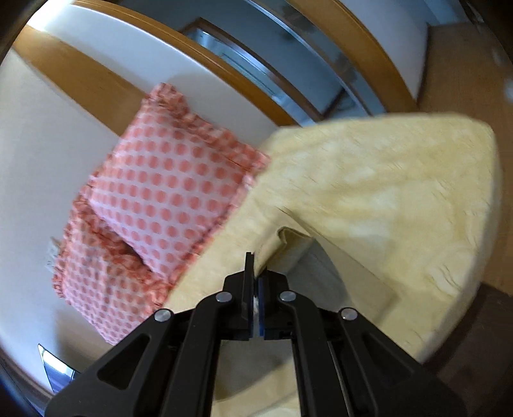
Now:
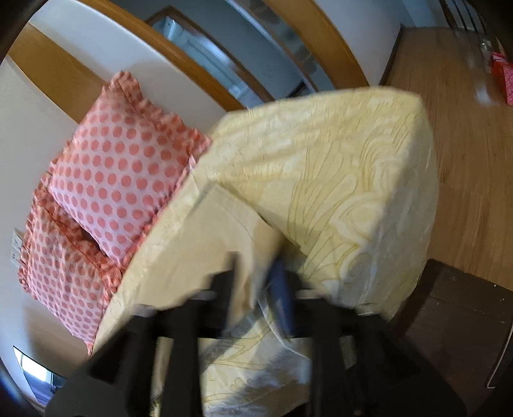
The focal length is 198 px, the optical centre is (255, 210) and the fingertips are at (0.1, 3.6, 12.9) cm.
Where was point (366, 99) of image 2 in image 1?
[445, 130]
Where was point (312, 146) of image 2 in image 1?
[401, 181]
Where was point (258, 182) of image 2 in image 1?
[344, 218]
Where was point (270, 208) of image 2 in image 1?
[364, 253]
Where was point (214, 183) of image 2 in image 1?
[283, 210]
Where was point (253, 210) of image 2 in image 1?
[345, 253]
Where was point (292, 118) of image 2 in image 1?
[368, 143]
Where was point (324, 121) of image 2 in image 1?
[406, 151]
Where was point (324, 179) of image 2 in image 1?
[421, 224]
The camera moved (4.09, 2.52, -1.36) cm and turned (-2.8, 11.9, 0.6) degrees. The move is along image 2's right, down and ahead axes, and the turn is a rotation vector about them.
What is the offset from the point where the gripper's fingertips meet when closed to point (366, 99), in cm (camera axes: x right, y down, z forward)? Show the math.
Same point in image 1: (445, 130)
Lens distortion: too large to triangulate
Estimated depth: about 14.6 cm
Right of the camera: about 10.7 cm
Down from the camera: about -10.6 cm
Offset = (right, down, depth) - fingertips = (10.7, -10.6, 14.6) - (0.1, 3.6, 12.9) = (10.6, -14.2, 1.7) cm
Between the fingers? no
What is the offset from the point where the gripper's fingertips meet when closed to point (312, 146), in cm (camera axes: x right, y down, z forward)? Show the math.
Same point in image 1: (401, 181)
Lens distortion: too large to triangulate
Estimated depth: about 16.6 cm
Right of the camera: about 5.1 cm
Down from the camera: about -5.7 cm
Offset = (right, down, depth) - fingertips = (5.1, -5.7, 16.6) - (0.1, 3.6, 12.9) = (5.0, -9.3, 3.7) cm
Between the fingers? no
